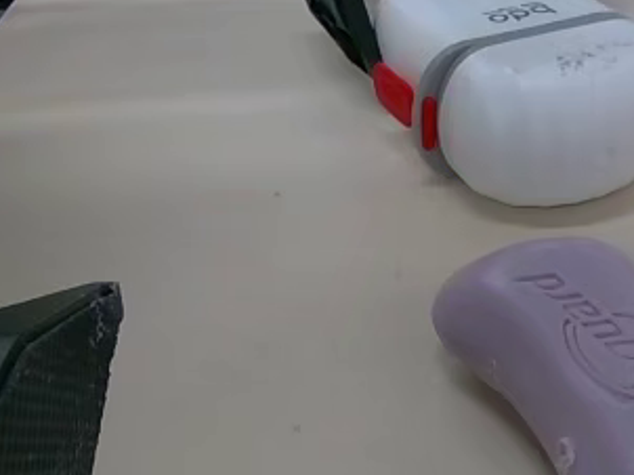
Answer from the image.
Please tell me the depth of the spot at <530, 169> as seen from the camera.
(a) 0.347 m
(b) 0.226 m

(b) 0.226 m

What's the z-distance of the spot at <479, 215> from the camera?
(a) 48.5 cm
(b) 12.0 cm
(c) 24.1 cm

(c) 24.1 cm

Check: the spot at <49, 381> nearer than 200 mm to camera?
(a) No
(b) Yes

(b) Yes

